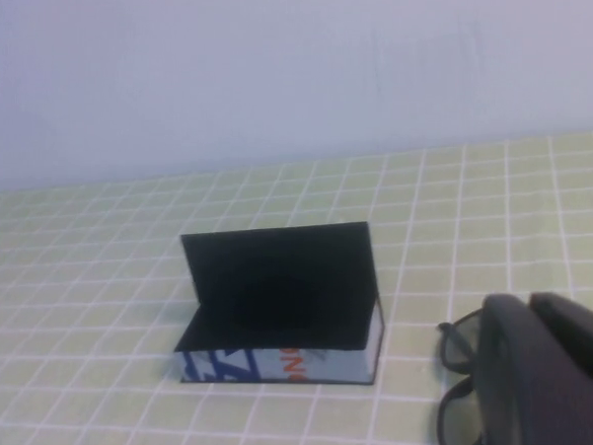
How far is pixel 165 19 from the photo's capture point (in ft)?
2.679

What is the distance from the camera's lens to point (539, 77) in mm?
737

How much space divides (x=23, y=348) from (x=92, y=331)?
77mm

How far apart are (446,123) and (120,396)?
518mm

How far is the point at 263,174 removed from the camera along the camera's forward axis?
34.21 inches

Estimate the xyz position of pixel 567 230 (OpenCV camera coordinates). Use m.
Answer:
(0.251, 0.008, 0.576)

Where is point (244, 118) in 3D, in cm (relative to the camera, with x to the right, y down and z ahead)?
(-7.3, -14.8, 87.0)

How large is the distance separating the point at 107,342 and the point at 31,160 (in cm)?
51.1

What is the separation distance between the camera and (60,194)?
1007 mm

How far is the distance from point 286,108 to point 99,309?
366 mm

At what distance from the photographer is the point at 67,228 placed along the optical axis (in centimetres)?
88.1

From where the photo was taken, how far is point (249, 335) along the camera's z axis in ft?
1.683

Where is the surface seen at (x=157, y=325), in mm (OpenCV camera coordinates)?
(-140, 104, 618)

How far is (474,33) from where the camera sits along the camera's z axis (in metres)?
0.728

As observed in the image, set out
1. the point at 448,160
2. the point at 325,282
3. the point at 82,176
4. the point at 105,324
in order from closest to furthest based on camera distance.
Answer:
the point at 325,282 < the point at 105,324 < the point at 448,160 < the point at 82,176

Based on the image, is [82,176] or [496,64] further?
[82,176]

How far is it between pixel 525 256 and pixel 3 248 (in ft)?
2.284

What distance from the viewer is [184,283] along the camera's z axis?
67.2 centimetres

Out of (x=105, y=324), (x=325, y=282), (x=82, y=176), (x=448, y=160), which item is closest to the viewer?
(x=325, y=282)

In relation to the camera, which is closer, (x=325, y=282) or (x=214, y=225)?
(x=325, y=282)

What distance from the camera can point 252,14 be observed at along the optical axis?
783 millimetres

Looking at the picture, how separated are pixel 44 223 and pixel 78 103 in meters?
0.186
